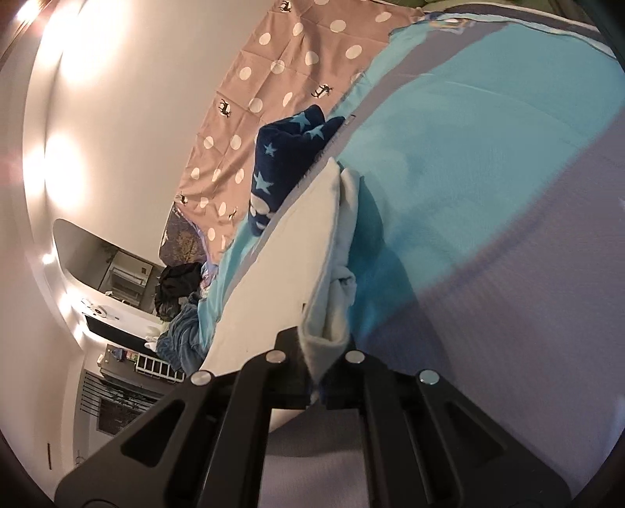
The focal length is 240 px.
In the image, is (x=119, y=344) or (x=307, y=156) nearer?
(x=307, y=156)

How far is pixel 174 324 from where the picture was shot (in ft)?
3.228

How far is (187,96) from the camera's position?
964 millimetres

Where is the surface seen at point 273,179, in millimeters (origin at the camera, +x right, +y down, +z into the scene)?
(-72, -136, 450)

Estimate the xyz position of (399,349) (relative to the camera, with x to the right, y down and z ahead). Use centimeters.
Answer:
(5.4, 6.1, 13.0)

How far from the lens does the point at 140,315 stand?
247.6 cm

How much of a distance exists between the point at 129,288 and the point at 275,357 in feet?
13.831

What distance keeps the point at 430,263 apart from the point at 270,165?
0.363m

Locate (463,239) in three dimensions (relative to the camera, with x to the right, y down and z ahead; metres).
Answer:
(0.091, -0.006, 0.122)

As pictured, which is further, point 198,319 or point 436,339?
point 198,319

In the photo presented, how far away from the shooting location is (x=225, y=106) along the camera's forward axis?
0.939 metres

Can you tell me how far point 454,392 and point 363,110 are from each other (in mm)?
367

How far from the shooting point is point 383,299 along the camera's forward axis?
0.517ft

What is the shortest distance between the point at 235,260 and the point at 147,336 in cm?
306.6

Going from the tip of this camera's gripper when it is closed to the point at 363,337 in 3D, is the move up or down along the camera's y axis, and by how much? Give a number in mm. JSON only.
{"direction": "down", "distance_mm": 25}

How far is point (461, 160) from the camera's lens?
144 mm

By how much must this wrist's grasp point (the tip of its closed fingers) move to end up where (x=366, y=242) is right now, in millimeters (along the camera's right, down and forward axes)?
(45, -42, 65)

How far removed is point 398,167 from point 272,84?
900mm

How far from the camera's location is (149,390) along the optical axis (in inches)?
113.20

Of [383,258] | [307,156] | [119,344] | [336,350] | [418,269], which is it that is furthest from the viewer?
[119,344]

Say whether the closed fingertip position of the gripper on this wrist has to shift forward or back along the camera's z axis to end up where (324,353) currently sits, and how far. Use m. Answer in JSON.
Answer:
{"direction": "back", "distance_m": 0.045}

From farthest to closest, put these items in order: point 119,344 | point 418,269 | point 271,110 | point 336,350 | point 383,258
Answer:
point 119,344
point 271,110
point 383,258
point 418,269
point 336,350

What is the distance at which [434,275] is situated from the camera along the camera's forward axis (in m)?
0.130

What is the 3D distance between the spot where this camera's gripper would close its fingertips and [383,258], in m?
0.075

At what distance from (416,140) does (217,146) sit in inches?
42.87

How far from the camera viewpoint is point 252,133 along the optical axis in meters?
0.936

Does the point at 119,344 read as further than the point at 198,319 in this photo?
Yes
